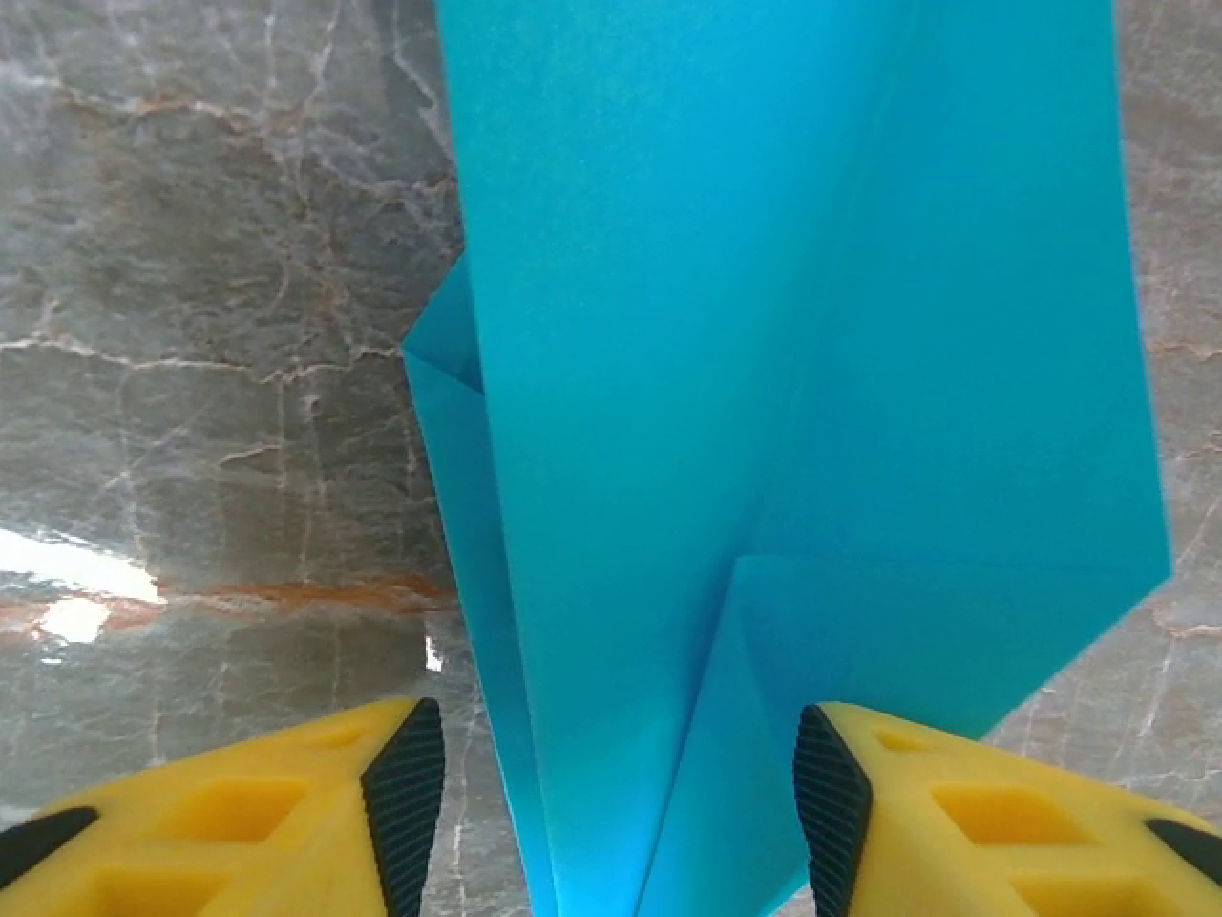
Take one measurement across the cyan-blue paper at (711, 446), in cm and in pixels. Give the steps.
Real size ≈ 9.1 cm
Edges: (433, 476), (1151, 399)
Apparent size = sqrt((1151 - 433)^2 + (476 - 399)^2) = 722 px
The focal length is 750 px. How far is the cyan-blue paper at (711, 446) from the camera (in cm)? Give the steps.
Depth = focal length * real size / apparent size = 750 * 9.1 / 722 = 9.5 cm
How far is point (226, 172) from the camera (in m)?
0.079
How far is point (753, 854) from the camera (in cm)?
10.9
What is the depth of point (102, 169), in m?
0.075
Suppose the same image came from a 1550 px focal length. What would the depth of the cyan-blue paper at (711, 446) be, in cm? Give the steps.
Depth = focal length * real size / apparent size = 1550 * 9.1 / 722 = 19.5 cm
